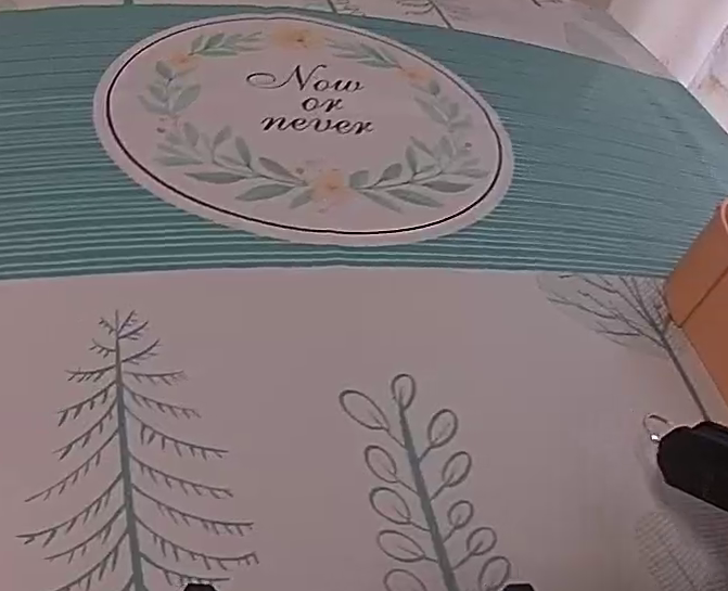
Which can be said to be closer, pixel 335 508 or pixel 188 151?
pixel 335 508

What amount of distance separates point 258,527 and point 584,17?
21.00 inches

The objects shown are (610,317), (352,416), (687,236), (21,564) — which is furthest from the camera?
(687,236)

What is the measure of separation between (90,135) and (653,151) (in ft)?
1.06

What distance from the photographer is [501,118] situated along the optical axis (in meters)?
0.36

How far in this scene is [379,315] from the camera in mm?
234

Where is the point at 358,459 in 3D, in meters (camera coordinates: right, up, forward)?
(-0.002, -0.048, 0.193)

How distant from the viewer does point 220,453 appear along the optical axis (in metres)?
0.18

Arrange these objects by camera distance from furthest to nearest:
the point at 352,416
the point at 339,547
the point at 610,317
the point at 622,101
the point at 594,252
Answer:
the point at 622,101 → the point at 594,252 → the point at 610,317 → the point at 352,416 → the point at 339,547

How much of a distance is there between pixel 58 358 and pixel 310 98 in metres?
0.19

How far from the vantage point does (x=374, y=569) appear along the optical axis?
171 mm

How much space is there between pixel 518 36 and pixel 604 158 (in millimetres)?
150

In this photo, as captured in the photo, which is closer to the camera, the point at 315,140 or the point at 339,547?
the point at 339,547

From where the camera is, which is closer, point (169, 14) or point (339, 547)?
point (339, 547)

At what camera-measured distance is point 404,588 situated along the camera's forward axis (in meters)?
0.17

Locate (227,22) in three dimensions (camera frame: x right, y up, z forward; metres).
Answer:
(-0.079, 0.164, 0.366)

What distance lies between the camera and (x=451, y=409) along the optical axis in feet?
0.70

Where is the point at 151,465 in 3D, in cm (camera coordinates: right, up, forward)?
(-6.0, -4.6, 17.6)

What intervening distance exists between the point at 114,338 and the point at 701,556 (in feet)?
0.69

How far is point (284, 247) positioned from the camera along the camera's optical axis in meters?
0.25

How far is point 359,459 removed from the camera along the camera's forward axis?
0.19m

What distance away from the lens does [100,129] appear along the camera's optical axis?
27.4 cm

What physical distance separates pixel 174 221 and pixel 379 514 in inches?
5.23
